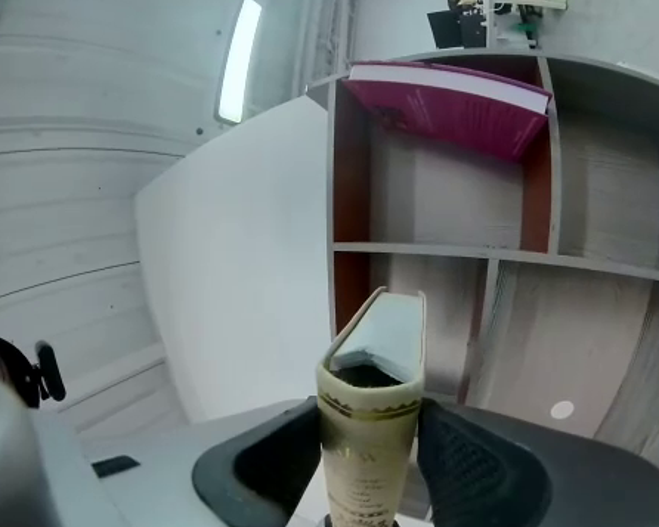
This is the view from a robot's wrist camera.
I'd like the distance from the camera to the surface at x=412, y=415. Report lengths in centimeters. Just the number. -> 7.2
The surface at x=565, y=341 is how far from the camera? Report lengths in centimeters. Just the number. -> 23.9
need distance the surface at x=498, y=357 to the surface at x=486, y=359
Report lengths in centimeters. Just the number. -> 2.3
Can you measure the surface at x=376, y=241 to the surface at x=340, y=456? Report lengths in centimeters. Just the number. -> 36.9
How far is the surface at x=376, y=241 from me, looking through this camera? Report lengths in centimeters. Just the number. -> 41.3
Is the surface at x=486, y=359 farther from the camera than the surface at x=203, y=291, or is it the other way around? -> surface at x=203, y=291
